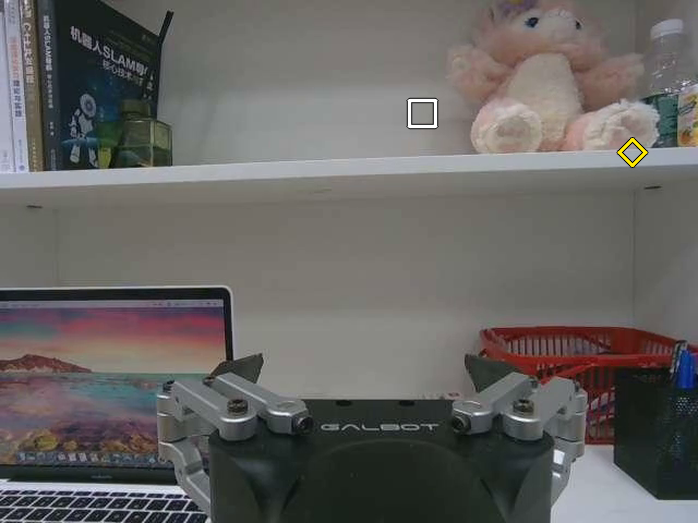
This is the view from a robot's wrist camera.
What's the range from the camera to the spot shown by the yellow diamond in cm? approx. 43.3 cm
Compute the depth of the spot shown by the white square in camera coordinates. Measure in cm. approx. 67.9 cm
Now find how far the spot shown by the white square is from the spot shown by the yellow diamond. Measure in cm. approx. 32.5 cm
